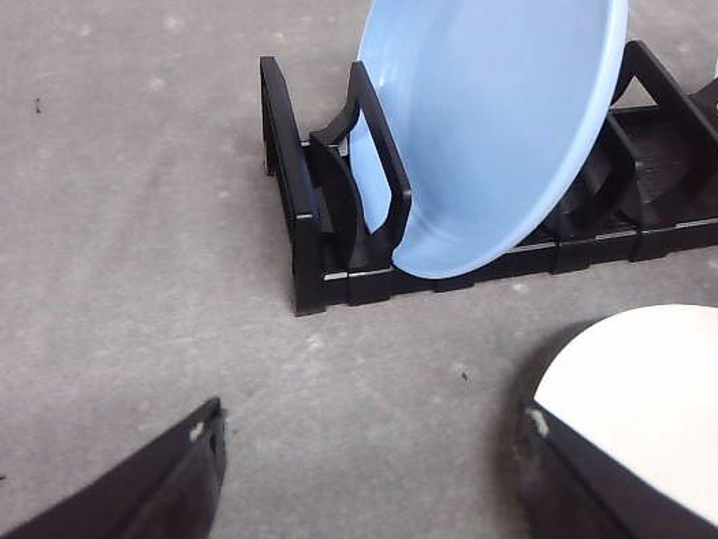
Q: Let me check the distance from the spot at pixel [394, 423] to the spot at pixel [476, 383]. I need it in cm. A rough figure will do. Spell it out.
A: Five centimetres.
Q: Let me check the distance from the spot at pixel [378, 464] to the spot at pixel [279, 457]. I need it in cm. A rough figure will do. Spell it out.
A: Five centimetres.
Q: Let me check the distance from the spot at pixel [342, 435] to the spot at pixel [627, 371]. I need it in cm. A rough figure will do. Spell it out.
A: Fifteen centimetres.
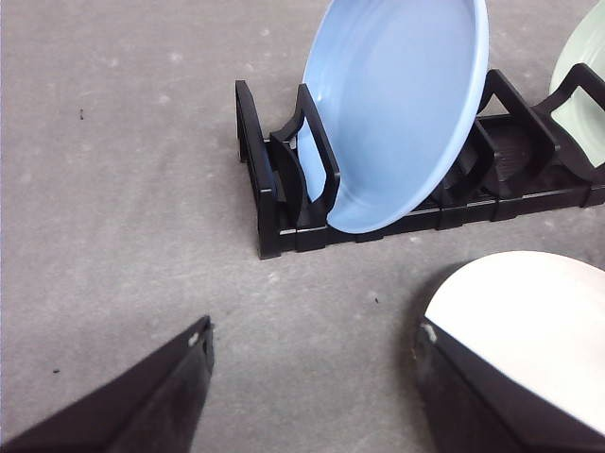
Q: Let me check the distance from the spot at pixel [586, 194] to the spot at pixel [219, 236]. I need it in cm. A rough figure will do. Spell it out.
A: Thirty-three centimetres.
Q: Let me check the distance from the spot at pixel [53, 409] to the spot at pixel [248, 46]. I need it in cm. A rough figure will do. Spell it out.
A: Forty-two centimetres.
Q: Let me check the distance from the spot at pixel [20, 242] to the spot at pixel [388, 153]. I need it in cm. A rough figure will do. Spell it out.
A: Twenty-eight centimetres.
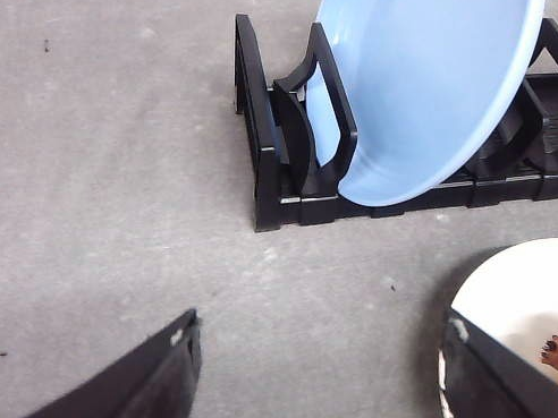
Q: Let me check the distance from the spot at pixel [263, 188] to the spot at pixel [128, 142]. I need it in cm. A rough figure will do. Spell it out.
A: Twelve centimetres.
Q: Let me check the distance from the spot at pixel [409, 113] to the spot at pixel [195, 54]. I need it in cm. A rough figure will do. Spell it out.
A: Twenty centimetres.
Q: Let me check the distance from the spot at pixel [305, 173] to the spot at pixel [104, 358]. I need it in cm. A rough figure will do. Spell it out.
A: Sixteen centimetres.
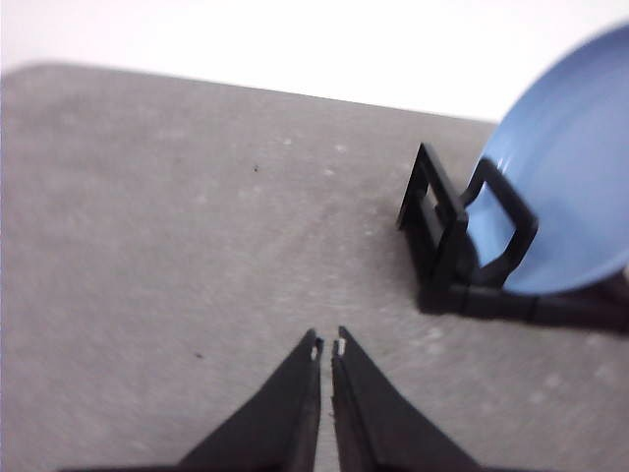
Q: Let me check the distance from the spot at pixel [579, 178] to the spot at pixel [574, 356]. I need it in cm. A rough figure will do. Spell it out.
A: Thirteen centimetres.
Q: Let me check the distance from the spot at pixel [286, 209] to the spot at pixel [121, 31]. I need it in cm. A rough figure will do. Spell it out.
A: Forty-five centimetres.
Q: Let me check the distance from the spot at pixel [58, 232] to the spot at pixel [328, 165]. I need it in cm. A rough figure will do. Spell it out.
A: Twenty-seven centimetres.
